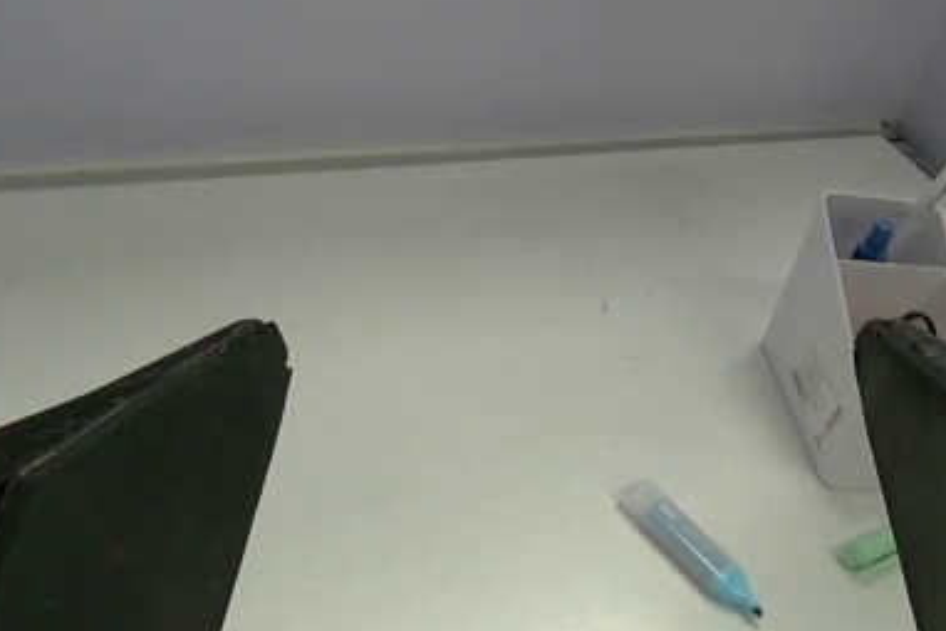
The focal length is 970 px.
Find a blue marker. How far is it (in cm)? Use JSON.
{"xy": [711, 570], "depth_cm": 53.4}
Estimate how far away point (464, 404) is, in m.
0.60
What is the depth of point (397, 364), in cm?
60.9
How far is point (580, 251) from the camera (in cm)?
75.4
